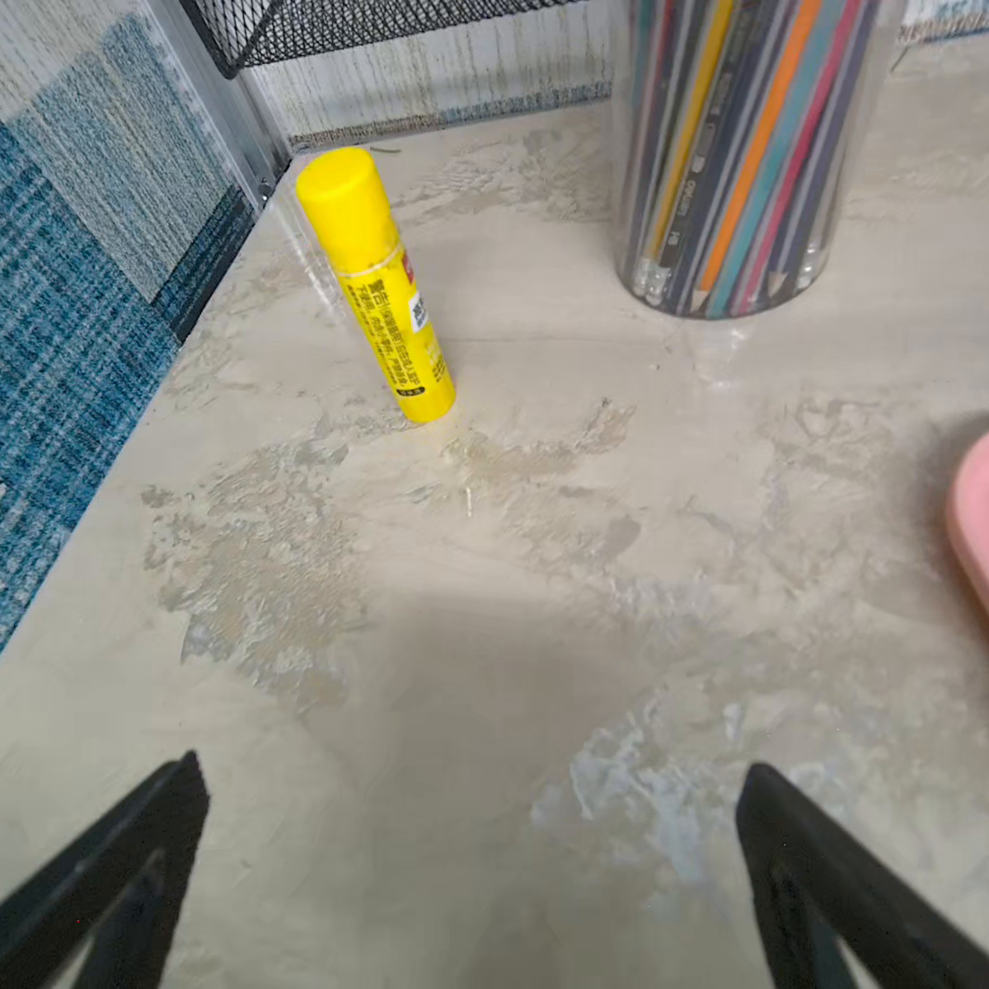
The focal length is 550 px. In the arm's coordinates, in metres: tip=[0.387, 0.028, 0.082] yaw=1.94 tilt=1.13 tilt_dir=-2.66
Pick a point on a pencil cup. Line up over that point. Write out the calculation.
Pencil cup: at (732, 155)
Where the gripper would land: (525, 837)
Gap right in the image ≈ 0.086 m
Gap up in the image ≈ 0.163 m
Image right, in the arm's axes = (cos(yaw), sin(yaw)) = (cos(1.94), sin(1.94)) = (-0.361, 0.933)
Image up, in the arm's axes = (-sin(yaw), cos(yaw)) = (-0.933, -0.361)
Move = gap right * image right + gap up * image up = 0.086 * (-0.361, 0.933) + 0.163 * (-0.933, -0.361) = (-0.183, 0.021) m
Goal = tip + move = (0.387, 0.028) + (-0.183, 0.021) = (0.204, 0.049) m
Length of the move = sqrt((-0.183)^2 + 0.021^2) = 0.184 m
Already lined up (within 0.02 m)? 0.184 >= 0.02, so no
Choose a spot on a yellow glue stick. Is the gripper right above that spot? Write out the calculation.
Yellow glue stick: at (377, 283)
Where the gripper would land: (525, 837)
Gap right in the image ≈ -0.029 m
Gap up in the image ≈ 0.137 m
Image right, in the arm's axes = (cos(yaw), sin(yaw)) = (cos(1.94), sin(1.94)) = (-0.361, 0.933)
Image up, in the arm's axes = (-sin(yaw), cos(yaw)) = (-0.933, -0.361)
Move = gap right * image right + gap up * image up = -0.029 * (-0.361, 0.933) + 0.137 * (-0.933, -0.361) = (-0.117, -0.077) m
Goal = tip + move = (0.387, 0.028) + (-0.117, -0.077) = (0.270, -0.049) m
Length of the move = sqrt((-0.117)^2 + (-0.077)^2) = 0.140 m
Lined up (within 0.02 m)? 0.140 >= 0.02, so no
